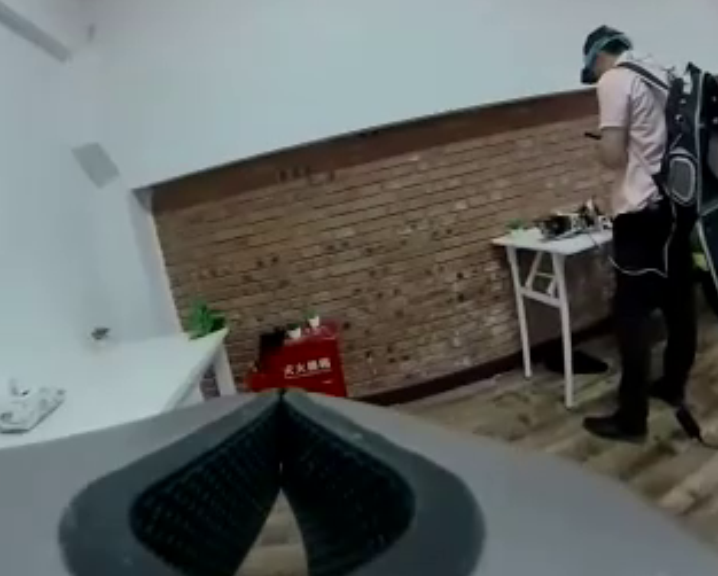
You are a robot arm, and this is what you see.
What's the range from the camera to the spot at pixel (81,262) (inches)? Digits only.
45

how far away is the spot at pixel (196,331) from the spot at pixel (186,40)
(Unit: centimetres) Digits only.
136

